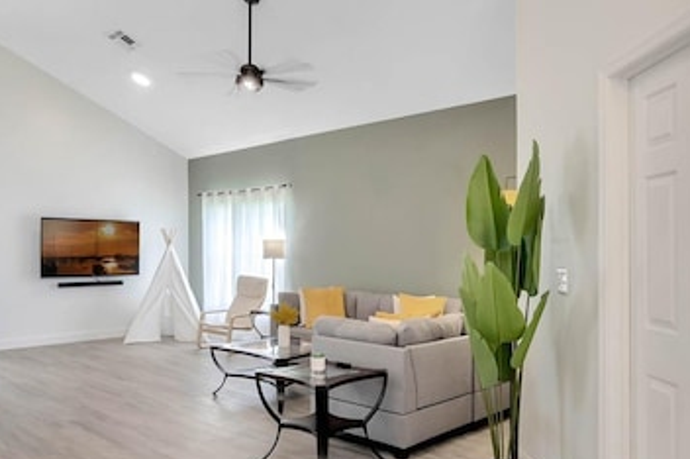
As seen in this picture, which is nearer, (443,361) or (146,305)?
(443,361)

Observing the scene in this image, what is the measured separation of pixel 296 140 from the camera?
7.71m

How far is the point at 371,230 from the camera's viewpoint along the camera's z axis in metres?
6.90

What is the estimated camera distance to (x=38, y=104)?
7.43 metres

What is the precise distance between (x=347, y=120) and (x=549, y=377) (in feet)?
15.1

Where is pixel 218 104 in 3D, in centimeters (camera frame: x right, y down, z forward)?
(-161, -156, 726)

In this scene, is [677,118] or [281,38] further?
[281,38]

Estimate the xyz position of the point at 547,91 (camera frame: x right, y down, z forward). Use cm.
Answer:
(107, -73, 312)

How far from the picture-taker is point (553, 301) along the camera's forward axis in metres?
3.03

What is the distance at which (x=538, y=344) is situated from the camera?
3.22 m

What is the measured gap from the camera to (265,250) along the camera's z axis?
293 inches

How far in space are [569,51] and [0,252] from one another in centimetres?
693

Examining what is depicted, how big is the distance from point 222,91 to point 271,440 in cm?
449

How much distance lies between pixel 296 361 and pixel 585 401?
239cm

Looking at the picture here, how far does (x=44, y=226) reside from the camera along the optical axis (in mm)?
7376

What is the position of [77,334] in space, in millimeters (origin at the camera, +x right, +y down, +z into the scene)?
(-3675, 1443, 7723)

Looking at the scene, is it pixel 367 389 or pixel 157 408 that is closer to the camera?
pixel 367 389

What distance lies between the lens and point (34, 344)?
7294 mm

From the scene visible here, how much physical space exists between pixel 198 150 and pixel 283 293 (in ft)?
9.21

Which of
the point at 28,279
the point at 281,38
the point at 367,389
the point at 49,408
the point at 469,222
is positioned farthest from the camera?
the point at 28,279

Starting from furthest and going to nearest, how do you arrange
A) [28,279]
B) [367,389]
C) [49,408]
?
[28,279] → [49,408] → [367,389]

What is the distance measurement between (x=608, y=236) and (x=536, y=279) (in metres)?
0.47

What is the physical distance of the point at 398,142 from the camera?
21.9 ft
